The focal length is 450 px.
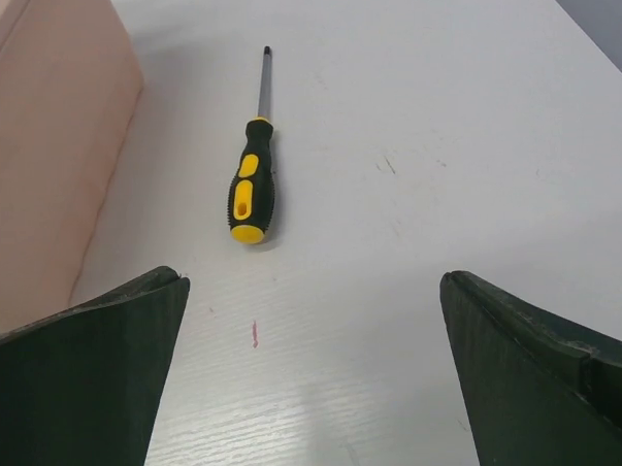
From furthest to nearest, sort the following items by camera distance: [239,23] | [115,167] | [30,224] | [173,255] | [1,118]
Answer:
[239,23], [115,167], [173,255], [30,224], [1,118]

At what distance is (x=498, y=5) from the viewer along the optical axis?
1.191 ft

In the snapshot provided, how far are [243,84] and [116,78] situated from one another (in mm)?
100

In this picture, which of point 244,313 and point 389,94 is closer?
point 244,313

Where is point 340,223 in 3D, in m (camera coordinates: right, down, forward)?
(0.020, -0.007, 0.292)

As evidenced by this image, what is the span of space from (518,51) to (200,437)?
0.35 m

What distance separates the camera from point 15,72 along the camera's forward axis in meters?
0.24

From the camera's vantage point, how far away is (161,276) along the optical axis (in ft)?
0.43

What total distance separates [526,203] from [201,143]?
238mm

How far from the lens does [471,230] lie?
274 millimetres

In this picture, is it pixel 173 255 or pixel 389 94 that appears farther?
pixel 389 94

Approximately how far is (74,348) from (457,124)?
0.29 m

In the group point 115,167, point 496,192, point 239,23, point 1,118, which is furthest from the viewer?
point 239,23

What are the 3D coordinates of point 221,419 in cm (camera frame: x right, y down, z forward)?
(-4.9, 10.3, 24.7)

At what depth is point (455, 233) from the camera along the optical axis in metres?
0.28

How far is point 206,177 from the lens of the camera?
0.33 meters

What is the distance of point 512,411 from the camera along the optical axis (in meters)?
0.10

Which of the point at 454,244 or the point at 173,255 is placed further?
the point at 173,255

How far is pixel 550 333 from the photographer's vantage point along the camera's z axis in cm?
8.8

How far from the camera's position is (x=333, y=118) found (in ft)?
1.10

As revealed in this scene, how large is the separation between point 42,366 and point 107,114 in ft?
1.02

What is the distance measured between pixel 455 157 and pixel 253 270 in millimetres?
156

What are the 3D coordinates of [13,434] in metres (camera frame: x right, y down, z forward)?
(-0.045, 0.031, 0.068)
